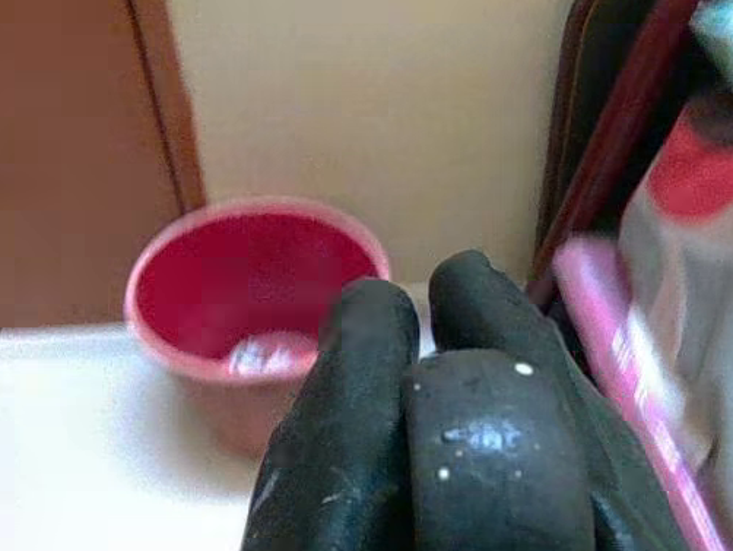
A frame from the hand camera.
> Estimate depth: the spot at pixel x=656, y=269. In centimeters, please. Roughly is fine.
55 cm, roughly.
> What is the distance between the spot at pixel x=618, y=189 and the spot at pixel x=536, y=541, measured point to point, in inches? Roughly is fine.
approx 24 in
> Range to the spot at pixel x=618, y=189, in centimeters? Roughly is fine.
About 62 cm from the camera.
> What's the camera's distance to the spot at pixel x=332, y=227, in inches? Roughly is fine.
Its depth is about 29 in.
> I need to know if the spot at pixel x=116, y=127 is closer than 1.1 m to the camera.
yes
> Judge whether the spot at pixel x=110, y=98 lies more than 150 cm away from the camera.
no
